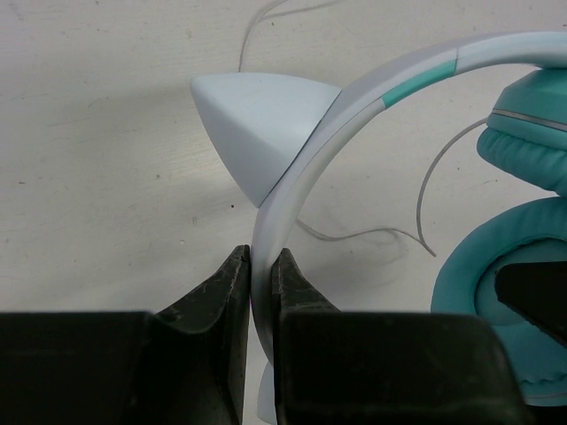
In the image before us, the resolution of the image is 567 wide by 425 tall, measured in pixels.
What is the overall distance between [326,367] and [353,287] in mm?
306

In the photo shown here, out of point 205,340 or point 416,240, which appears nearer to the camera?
point 205,340

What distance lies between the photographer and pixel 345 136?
106 mm

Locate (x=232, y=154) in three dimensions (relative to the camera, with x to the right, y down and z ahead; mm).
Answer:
(-15, -21, 121)

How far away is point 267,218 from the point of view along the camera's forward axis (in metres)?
0.117

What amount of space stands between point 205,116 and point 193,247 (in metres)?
0.179

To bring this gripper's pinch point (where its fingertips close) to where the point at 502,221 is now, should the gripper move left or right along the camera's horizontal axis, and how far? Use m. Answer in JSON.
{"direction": "right", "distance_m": 0.101}

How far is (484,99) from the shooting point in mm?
362

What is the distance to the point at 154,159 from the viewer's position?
27.5cm

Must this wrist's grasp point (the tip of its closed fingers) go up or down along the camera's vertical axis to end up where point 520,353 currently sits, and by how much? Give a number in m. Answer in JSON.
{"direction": "down", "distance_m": 0.037}

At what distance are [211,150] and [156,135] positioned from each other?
0.044 metres

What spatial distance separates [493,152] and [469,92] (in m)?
0.284

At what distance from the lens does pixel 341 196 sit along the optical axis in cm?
31.9

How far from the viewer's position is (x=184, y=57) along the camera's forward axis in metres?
0.279

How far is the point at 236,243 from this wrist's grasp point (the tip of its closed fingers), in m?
0.148

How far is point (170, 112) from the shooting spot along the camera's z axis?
0.277 metres

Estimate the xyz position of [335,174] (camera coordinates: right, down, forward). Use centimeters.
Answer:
(5.3, -3.7, 31.7)

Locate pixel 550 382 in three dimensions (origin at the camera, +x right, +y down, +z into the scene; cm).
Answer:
(10.6, 6.4, 13.3)

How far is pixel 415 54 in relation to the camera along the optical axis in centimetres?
10.2

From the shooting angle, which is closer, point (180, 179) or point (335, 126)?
point (335, 126)

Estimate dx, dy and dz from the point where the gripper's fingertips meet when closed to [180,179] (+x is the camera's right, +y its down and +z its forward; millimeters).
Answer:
(-73, -46, 131)

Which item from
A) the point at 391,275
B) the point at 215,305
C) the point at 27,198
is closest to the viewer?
the point at 215,305

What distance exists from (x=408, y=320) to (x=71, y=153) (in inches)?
11.25

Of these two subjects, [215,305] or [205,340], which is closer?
[205,340]

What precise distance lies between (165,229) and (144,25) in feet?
0.531

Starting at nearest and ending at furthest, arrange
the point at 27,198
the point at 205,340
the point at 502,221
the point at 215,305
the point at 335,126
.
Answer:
the point at 205,340, the point at 215,305, the point at 335,126, the point at 502,221, the point at 27,198

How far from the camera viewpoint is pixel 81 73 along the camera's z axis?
10.20 inches
